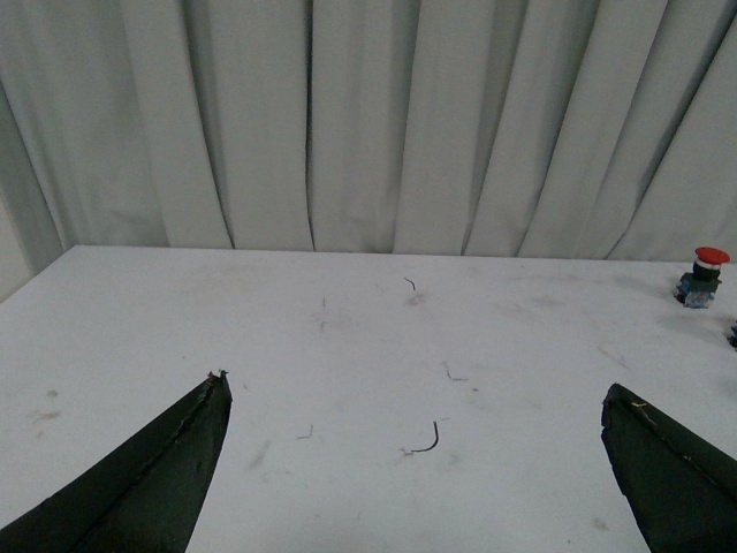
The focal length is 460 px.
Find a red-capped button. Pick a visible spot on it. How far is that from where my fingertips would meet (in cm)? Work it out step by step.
Where the fingertips would meet: pixel (409, 380), depth ≈ 10.2 cm
Red-capped button: pixel (712, 256), depth ≈ 58.4 cm
Ahead = object depth − fingertip depth = 58.4 − 10.2 = 48.2 cm
Right of the fingertips ≈ 43.2 cm
Down from the fingertips ≈ -5.6 cm
Total distance = √(ahead² + right² + down²) = √(48.2² + 43.2² + (-5.6)²) = 65.0 cm
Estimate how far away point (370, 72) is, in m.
0.55
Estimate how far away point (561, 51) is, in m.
0.55
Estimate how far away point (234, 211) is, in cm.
65.7
